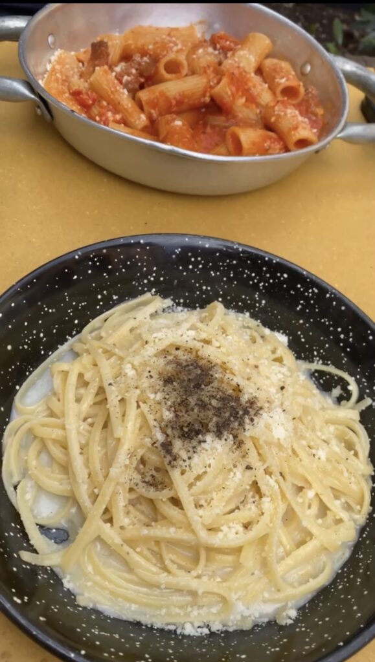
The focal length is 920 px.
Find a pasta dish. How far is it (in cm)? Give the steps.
Position in the image: (190, 90)
Edge pixels: (48, 68), (323, 114)
Size in pixels = sqrt((323 - 48)**2 + (114 - 68)**2) = 279 px
Real size ~ 18.0 cm
Depth = focal length * real size / size in pixels = 920 * 18.0 / 279 = 59.4 cm
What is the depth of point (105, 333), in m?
0.493
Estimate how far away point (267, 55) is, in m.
0.637
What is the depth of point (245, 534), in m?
0.440
